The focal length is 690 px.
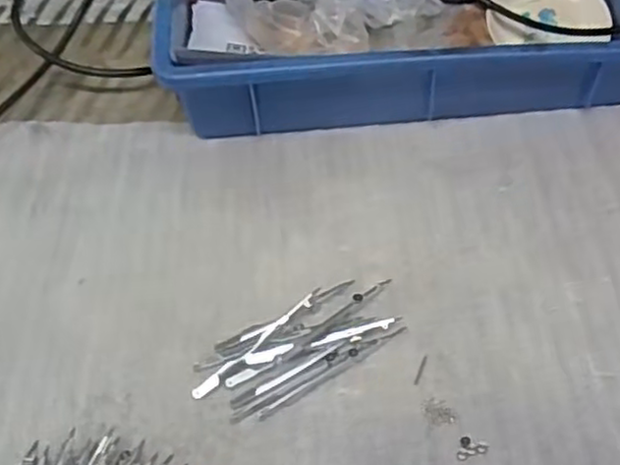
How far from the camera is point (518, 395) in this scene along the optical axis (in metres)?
0.438

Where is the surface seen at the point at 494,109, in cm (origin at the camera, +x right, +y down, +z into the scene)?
(16.4, -10.6, 59.9)

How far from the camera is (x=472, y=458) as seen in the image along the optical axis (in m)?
0.414

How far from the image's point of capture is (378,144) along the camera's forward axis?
59.8 cm

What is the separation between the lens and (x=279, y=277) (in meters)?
0.518

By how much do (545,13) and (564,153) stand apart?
0.173m

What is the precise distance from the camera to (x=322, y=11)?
0.601 m

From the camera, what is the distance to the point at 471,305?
0.487m

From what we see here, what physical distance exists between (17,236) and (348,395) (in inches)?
11.04

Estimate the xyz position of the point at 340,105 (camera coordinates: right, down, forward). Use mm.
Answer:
(30, -103, 592)

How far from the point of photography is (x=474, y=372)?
45.3 centimetres

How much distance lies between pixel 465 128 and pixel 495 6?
13.9 centimetres

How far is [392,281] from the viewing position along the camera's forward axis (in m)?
0.507

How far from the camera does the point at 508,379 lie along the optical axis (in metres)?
0.446

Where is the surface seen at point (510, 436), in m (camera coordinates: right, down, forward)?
(0.129, 0.131, 0.419)

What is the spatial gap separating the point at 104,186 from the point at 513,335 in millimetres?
340

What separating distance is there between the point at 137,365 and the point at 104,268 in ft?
0.294

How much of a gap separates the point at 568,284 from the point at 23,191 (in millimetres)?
426
